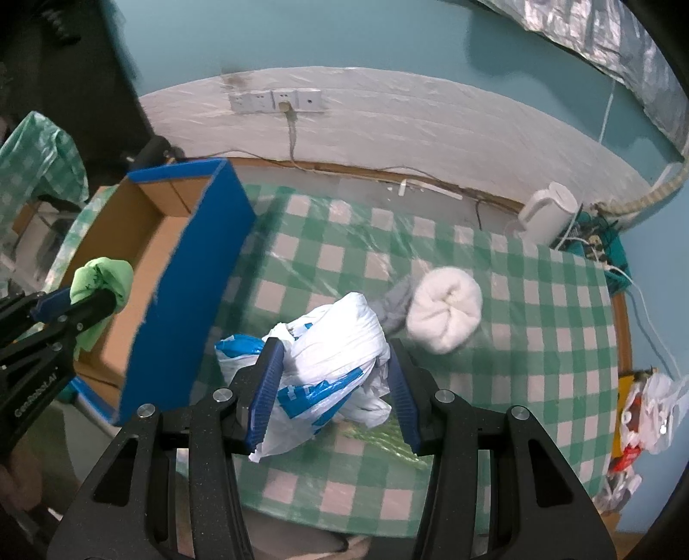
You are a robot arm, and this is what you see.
Check the photo: how much farther is the surface at x=494, y=210 than the rolled white towel at x=445, y=315?
[a] 0.14 m
[b] 0.07 m
[c] 0.28 m
[d] 0.57 m

d

Judging from the image, how far is the checked table at x=538, y=328 from the rolled white towel at x=445, y=315?
[a] 0.32 m
[b] 0.17 m

b

I'd like the distance from the camera to the checked table at x=538, y=328.
[a] 0.18 m
[b] 0.28 m

b

For the log: distance between the surface at x=265, y=288 and the surface at x=398, y=353?
[a] 0.14 m
[b] 0.24 m

b

For this image, determine the depth of the surface at x=284, y=292.
[a] 1.39 m
[b] 0.31 m
[c] 0.66 m

b

Where along the depth axis is the surface at x=259, y=360, counting from the camera?
[a] 0.09 m
[b] 0.04 m

a

